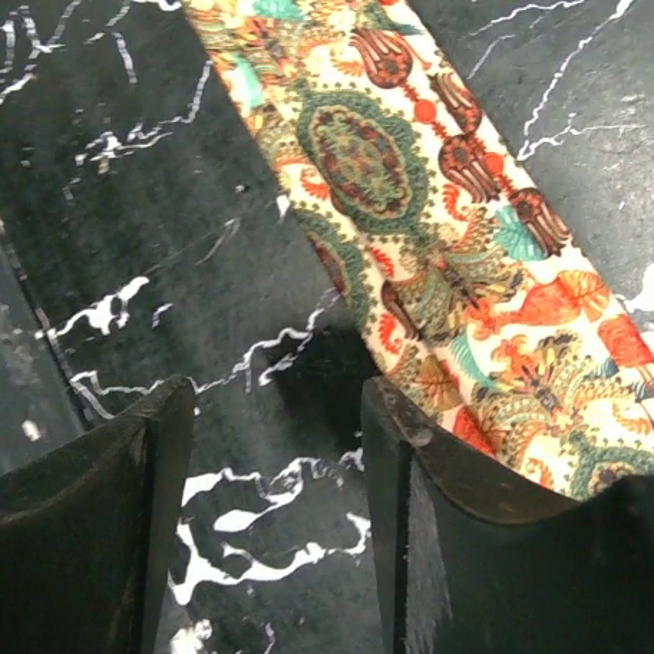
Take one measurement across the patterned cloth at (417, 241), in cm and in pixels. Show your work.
Real size ≈ 5.3 cm
Edge pixels: (343, 295), (521, 169)
Size in pixels = √((521 - 343)² + (295 - 169)²) = 218 px
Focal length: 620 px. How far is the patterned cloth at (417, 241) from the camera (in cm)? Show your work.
Distance from the camera = focal length · real size / size in pixels = 620 · 5.3 / 218 = 15.1 cm
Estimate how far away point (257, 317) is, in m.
0.184
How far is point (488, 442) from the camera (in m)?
0.148
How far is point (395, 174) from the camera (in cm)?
15.1
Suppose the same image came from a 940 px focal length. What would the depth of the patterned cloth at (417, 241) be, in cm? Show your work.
Distance from the camera = focal length · real size / size in pixels = 940 · 5.3 / 218 = 22.9 cm
